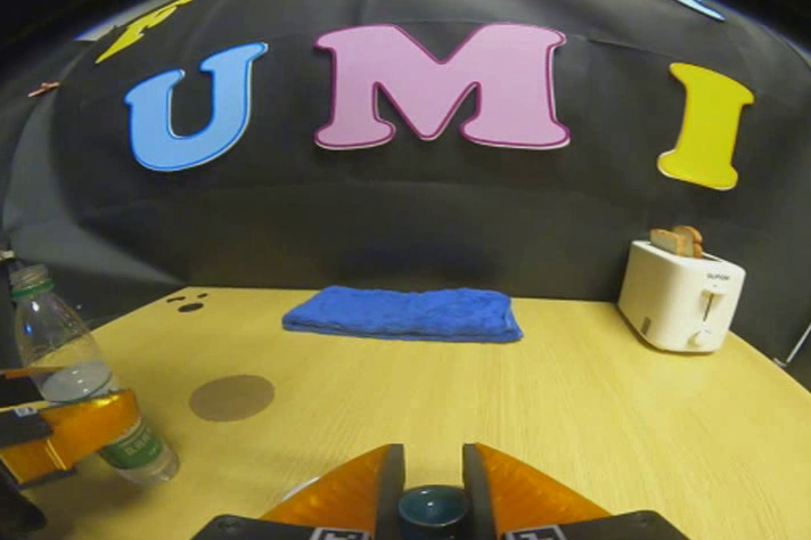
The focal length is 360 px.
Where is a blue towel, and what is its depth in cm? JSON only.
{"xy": [460, 315], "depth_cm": 55.2}
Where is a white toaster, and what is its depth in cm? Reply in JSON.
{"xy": [679, 288], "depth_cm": 41.2}
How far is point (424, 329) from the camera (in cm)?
51.9
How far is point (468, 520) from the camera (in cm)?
9.9
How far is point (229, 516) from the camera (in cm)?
7.0
